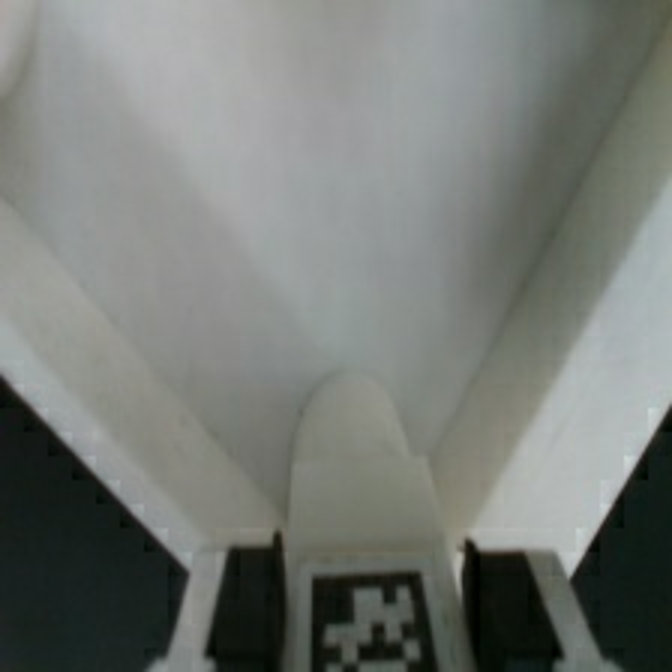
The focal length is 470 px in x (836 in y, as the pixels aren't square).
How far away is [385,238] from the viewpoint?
0.13 metres

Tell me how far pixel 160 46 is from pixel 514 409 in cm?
9.9

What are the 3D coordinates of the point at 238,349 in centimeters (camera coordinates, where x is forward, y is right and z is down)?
(12.9, -2.8, 0.3)

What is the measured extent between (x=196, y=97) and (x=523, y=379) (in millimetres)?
90

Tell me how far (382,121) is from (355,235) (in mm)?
18

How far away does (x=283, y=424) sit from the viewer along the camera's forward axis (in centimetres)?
13.5

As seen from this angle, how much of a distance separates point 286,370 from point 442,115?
5.7 centimetres

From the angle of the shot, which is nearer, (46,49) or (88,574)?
(46,49)

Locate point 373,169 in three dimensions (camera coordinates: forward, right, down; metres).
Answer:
(0.124, 0.009, -0.024)

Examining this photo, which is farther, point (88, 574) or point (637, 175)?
point (88, 574)

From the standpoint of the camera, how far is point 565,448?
11.3cm

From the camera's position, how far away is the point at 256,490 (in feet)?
0.45

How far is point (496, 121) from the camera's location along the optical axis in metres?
0.12

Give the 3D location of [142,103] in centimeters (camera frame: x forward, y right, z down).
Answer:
(11.5, -4.8, -3.1)

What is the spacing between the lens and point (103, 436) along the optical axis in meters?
0.10

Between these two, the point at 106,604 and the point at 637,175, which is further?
the point at 106,604

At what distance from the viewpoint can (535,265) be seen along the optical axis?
132 millimetres

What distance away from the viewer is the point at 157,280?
124mm

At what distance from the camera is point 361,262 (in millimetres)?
128

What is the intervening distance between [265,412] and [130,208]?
0.151ft

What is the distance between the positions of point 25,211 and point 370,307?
88mm
